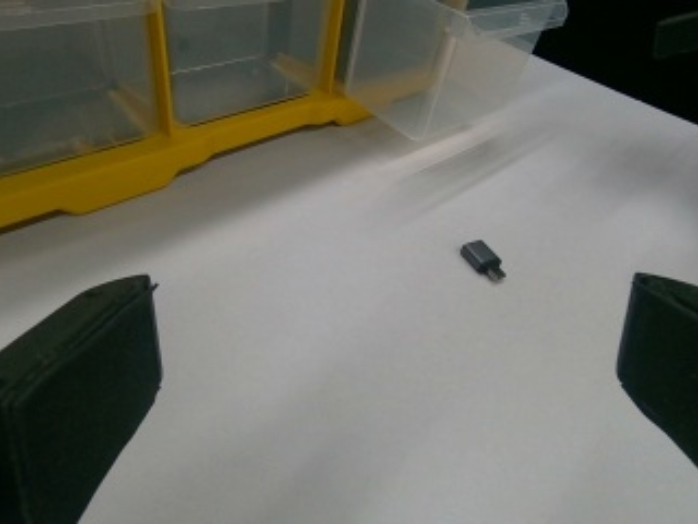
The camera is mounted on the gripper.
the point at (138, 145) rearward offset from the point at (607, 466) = 0.060 meters
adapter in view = yes
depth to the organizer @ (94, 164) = 0.231 meters
